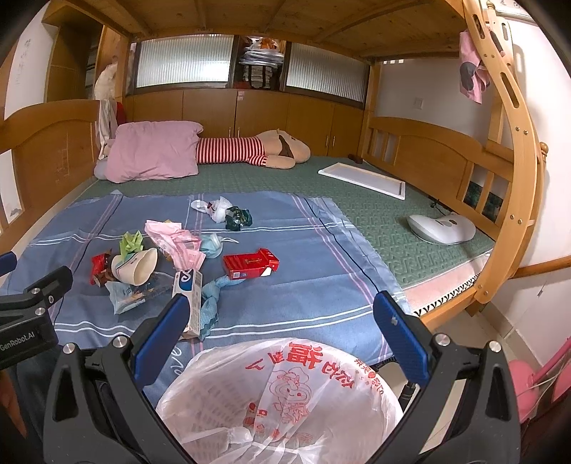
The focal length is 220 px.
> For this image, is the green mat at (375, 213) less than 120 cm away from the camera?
yep
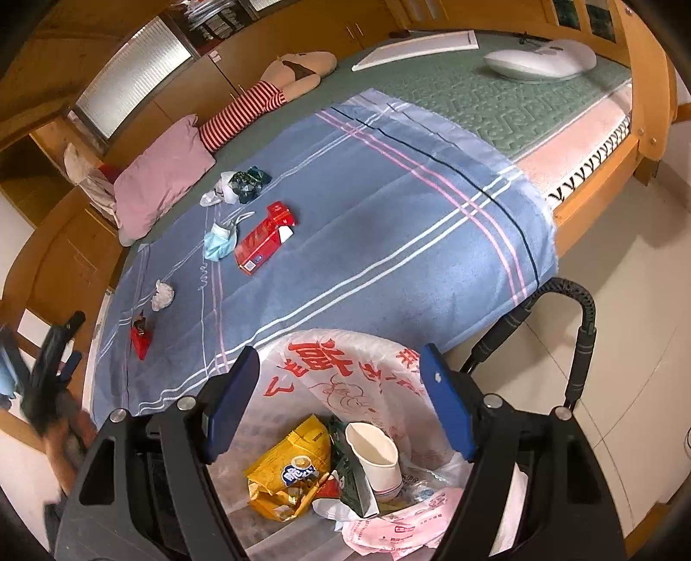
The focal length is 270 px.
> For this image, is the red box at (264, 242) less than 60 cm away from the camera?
yep
